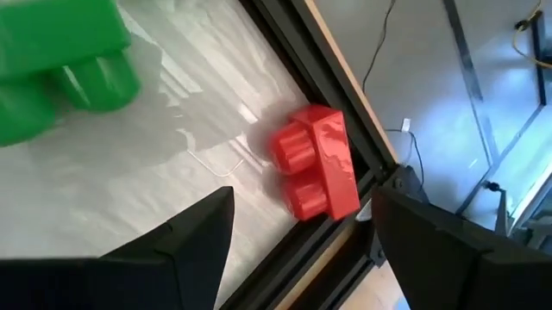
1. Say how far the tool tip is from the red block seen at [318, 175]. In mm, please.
The fingertips are 57 millimetres from the red block seen at [318, 175].
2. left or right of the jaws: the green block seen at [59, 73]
Easy: left.
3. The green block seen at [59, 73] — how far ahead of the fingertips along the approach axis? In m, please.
Close to 0.008 metres.
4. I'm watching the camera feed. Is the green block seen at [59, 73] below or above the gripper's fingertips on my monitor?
In the image, the green block seen at [59, 73] is above the gripper's fingertips.
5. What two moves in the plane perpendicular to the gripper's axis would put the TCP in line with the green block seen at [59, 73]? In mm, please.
Aligning the claw with the green block seen at [59, 73] in gripper coordinates takes 89 millimetres left and 48 millimetres up.
